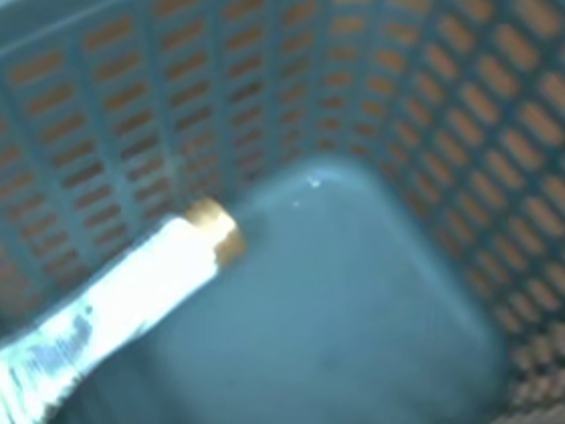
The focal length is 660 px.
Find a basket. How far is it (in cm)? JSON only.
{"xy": [553, 194], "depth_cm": 35.4}
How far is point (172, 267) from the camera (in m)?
0.431
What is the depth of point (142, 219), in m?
0.439
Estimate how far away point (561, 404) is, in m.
0.352
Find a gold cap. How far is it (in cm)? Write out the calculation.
Location: (206, 217)
Edges: (196, 200), (237, 258)
Apparent size = √((237 − 196)² + (258 − 200)²) = 71 px
Actual size ≈ 4.9 cm
Depth = focal length × actual size / apparent size = 660 × 4.9 / 71 = 45.5 cm
